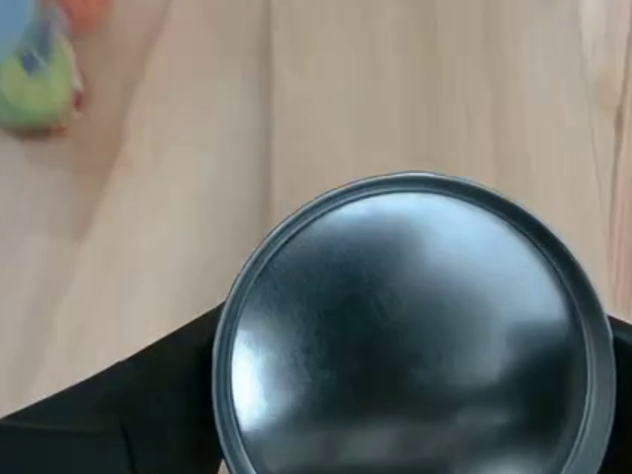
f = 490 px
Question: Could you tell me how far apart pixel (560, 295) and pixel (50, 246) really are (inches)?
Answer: I get 10.7 in.

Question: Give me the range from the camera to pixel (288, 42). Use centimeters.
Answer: The camera is 27.0 cm from pixel (288, 42).

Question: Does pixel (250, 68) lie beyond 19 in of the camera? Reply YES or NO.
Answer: NO.

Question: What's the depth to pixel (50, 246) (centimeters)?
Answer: About 27.9 cm from the camera.

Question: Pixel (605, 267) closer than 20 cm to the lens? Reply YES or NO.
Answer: NO.

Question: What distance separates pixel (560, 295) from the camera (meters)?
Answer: It's 0.082 m away.

